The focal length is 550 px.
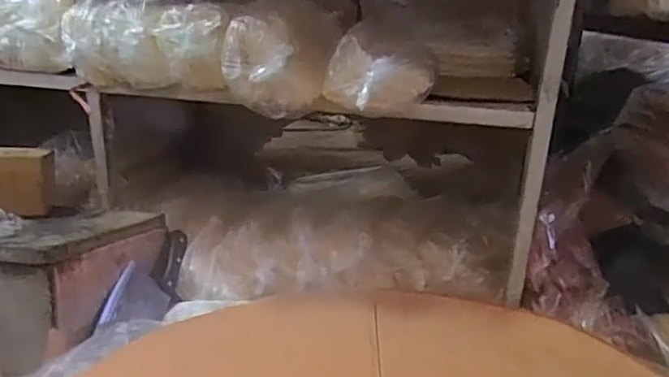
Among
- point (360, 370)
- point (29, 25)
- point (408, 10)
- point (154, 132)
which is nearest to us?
point (360, 370)

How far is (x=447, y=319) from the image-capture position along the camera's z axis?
2.893 ft

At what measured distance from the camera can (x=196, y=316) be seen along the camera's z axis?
85.7 cm

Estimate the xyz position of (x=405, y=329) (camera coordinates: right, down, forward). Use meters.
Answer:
(0.111, 0.219, 0.857)

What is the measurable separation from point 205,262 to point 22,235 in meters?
0.28

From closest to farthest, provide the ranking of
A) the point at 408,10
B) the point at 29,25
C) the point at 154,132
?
the point at 29,25
the point at 408,10
the point at 154,132

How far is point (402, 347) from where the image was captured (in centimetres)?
81.4

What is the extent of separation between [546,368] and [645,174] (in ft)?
1.28

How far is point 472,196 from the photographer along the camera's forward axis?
4.059 ft

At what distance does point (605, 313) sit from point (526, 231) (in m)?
0.16

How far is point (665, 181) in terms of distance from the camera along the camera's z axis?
87.3 cm

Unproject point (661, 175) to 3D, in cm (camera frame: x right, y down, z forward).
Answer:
(52.4, -2.0, 88.3)

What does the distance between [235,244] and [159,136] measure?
40.5 cm

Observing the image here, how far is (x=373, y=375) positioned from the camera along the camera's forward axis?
0.76m

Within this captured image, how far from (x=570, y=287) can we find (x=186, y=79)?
702mm

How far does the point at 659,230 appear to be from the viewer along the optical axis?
0.89 meters

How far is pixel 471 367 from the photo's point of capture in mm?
772

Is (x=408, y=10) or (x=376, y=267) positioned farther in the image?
(x=408, y=10)

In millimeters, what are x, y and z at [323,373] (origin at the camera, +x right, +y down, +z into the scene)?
(-15, 259, 772)

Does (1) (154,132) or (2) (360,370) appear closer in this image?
(2) (360,370)

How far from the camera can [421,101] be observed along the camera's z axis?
0.82 metres

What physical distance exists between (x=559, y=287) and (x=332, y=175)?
0.60m

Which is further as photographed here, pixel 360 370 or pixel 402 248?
pixel 402 248
